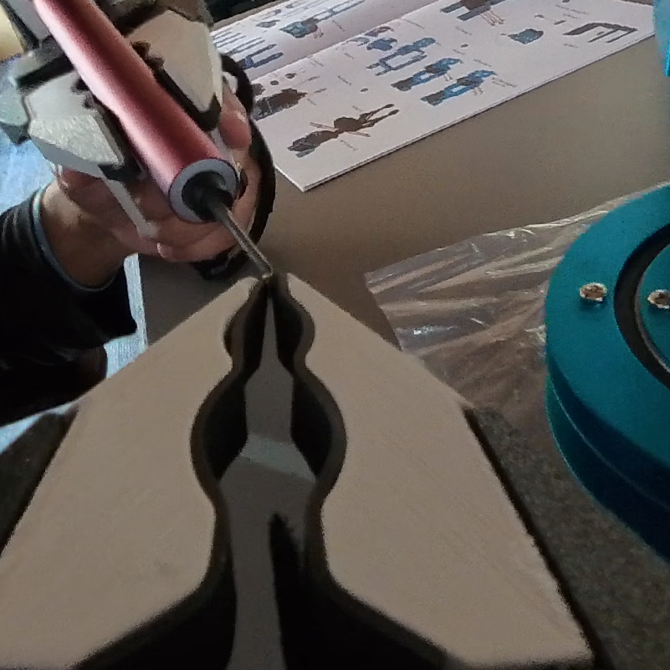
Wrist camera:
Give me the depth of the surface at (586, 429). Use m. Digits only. 0.149
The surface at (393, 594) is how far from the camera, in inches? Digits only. 2.8
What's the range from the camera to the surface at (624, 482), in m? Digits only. 0.147
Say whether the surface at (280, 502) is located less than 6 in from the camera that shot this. No.
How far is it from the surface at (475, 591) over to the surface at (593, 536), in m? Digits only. 0.017
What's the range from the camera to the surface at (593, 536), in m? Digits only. 0.078
